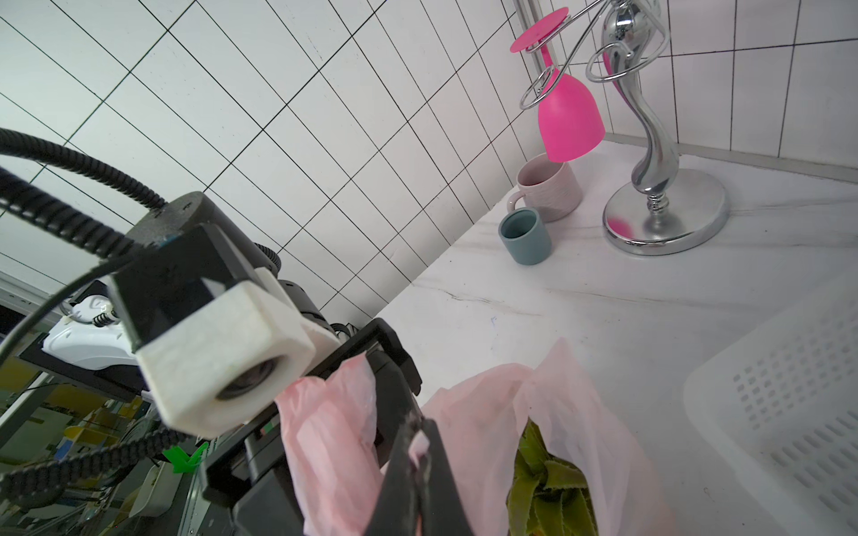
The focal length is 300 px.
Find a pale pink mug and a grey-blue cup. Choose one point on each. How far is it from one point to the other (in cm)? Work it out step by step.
Pale pink mug: pixel (549, 188), depth ≈ 53.7 cm
Grey-blue cup: pixel (528, 237), depth ≈ 50.7 cm
Offset in the image plane ≈ 9.8 cm
Depth offset = 53.7 - 50.7 = 3.0 cm
Distance = √(offset in the image plane² + depth offset²) = √(9.8² + 3.0²) = 10.2 cm
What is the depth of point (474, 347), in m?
0.521
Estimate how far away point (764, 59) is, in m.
0.369
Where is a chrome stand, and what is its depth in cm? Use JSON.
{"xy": [654, 224], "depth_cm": 43.8}
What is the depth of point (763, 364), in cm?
24.2
